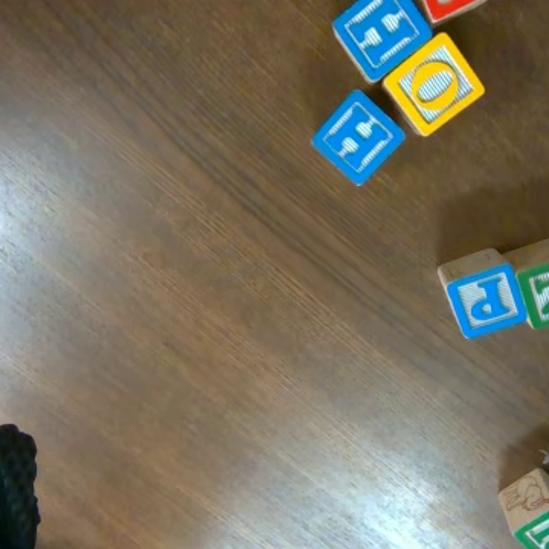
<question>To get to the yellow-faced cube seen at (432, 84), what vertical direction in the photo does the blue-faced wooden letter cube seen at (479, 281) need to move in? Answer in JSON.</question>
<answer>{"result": "up"}</answer>
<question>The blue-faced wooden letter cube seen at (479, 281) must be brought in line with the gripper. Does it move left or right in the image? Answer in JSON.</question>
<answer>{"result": "left"}</answer>
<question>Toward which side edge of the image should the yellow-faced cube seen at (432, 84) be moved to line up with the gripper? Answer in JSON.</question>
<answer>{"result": "left"}</answer>
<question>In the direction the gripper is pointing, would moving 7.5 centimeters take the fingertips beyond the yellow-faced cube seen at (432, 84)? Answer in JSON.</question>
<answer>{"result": false}</answer>
